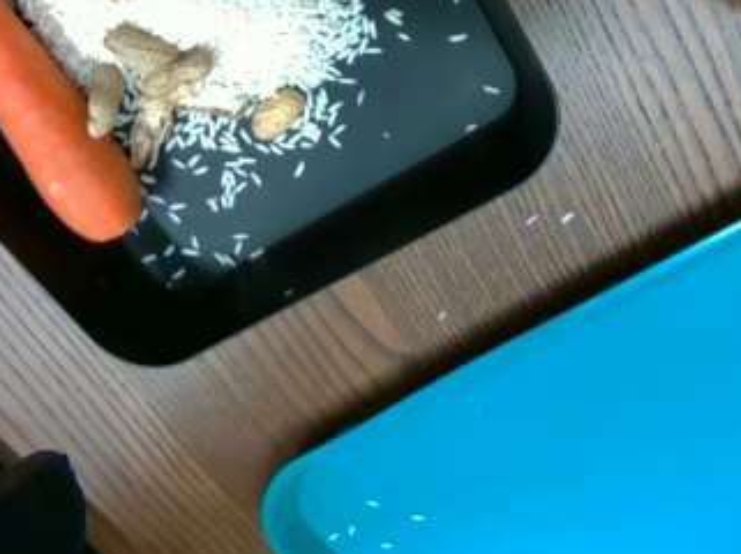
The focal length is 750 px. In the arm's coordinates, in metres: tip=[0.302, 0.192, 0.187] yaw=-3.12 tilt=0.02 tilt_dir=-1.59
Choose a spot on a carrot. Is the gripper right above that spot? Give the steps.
Carrot: at (75, 165)
Going straight down, the gripper lands at: (437, 92)
Offset right in the picture: about -0.123 m
Offset up in the picture: about -0.019 m
Picture right, in the arm's axes = (cos(yaw), sin(yaw)) = (cos(-3.12), sin(-3.12)) = (-1.000, -0.022)
Picture up, in the arm's axes = (-sin(yaw), cos(yaw)) = (0.022, -1.000)
Move = offset right * picture right + offset up * picture up = -0.123 * (-1.000, -0.022) + (-0.019) * (0.022, -1.000) = (0.123, 0.022) m
Target = tip + move = (0.302, 0.192) + (0.123, 0.022) = (0.425, 0.214) m
Distance to move = sqrt(0.123^2 + 0.022^2) = 0.125 m
Lined up (within 0.02 m)? 0.125 >= 0.02, so no
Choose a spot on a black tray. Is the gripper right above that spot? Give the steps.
Black tray: at (444, 141)
Going straight down, the gripper lands at: (437, 92)
Offset right in the picture: about 0.003 m
Offset up in the picture: about -0.018 m
Picture right, in the arm's axes = (cos(yaw), sin(yaw)) = (cos(-3.12), sin(-3.12)) = (-1.000, -0.022)
Picture up, in the arm's axes = (-sin(yaw), cos(yaw)) = (0.022, -1.000)
Move = offset right * picture right + offset up * picture up = 0.003 * (-1.000, -0.022) + (-0.018) * (0.022, -1.000) = (-0.003, 0.018) m
Target = tip + move = (0.302, 0.192) + (-0.003, 0.018) = (0.299, 0.210) m
Distance to move = sqrt((-0.003)^2 + 0.018^2) = 0.018 m
Lined up (within 0.02 m)? 0.018 < 0.02, so yes
